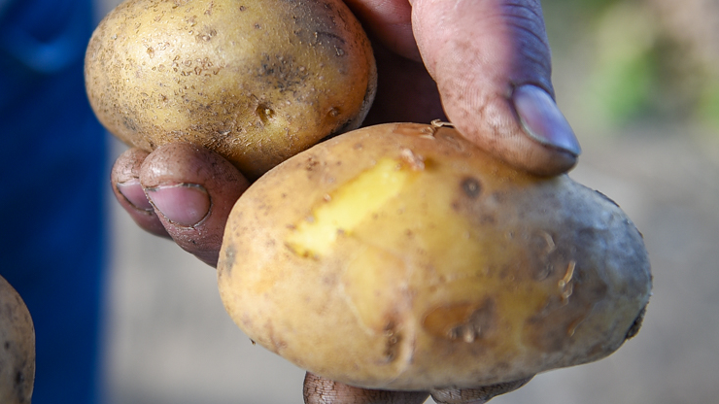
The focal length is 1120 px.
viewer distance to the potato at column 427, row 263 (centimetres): 26
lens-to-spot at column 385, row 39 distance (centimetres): 32
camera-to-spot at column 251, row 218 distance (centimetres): 28
